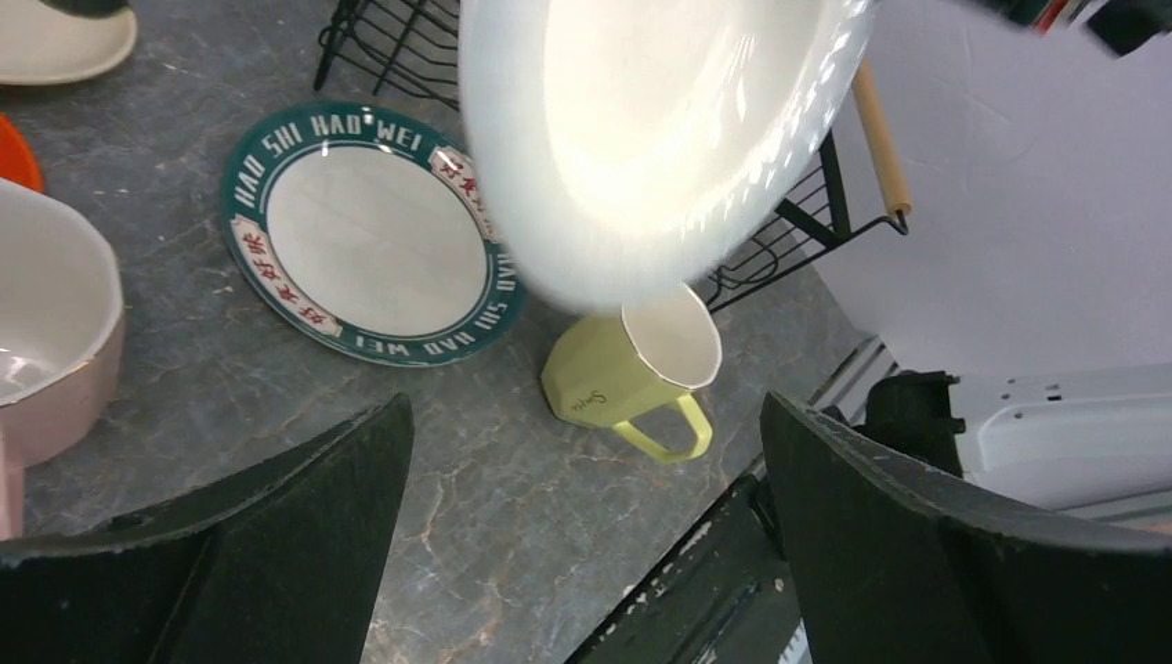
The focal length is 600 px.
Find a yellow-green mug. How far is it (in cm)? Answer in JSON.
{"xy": [632, 358], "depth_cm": 34.6}
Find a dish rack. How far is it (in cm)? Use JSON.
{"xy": [389, 35], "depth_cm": 49.3}
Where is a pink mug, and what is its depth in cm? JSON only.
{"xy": [62, 328], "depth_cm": 24.0}
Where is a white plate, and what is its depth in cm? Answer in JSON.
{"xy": [648, 107], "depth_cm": 19.1}
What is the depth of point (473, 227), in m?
0.450
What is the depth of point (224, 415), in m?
0.308
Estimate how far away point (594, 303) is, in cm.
19.1
